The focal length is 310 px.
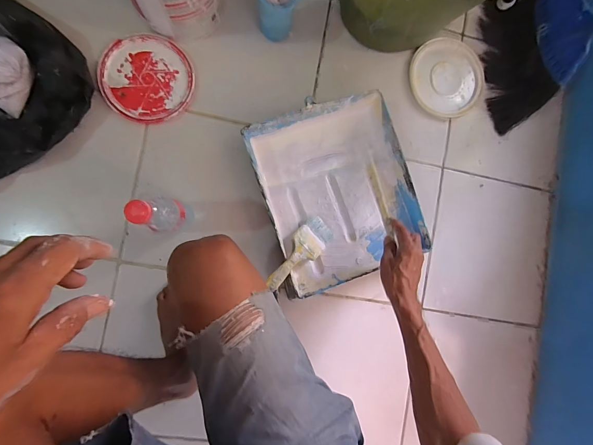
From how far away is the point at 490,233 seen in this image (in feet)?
2.315

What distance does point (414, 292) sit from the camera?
0.498 metres

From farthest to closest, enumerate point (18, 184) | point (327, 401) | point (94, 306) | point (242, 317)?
point (18, 184)
point (327, 401)
point (242, 317)
point (94, 306)

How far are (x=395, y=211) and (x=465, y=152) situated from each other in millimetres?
244

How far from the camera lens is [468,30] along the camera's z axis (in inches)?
28.47

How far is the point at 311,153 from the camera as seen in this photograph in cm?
64.2

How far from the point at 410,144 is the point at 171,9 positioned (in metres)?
0.534

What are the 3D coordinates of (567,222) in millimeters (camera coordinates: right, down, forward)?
(630, 0, 716)

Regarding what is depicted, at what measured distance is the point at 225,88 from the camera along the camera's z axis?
684 millimetres

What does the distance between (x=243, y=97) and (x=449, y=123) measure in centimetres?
47.2

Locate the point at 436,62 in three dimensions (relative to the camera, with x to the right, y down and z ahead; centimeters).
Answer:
(32.0, -36.5, 70.4)

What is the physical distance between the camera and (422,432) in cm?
39.6

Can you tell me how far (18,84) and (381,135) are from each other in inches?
26.99

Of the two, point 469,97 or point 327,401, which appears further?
point 469,97

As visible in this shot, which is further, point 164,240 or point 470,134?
point 470,134

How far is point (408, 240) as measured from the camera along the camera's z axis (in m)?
0.520

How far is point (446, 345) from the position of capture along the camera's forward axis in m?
0.709

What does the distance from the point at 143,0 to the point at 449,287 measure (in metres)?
0.821

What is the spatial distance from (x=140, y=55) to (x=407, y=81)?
0.565 m

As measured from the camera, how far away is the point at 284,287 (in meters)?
0.638

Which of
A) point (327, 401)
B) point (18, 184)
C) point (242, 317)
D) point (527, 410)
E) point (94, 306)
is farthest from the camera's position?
point (527, 410)

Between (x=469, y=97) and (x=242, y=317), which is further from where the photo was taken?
(x=469, y=97)

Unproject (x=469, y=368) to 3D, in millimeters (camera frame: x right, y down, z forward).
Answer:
(393, 333, 701)
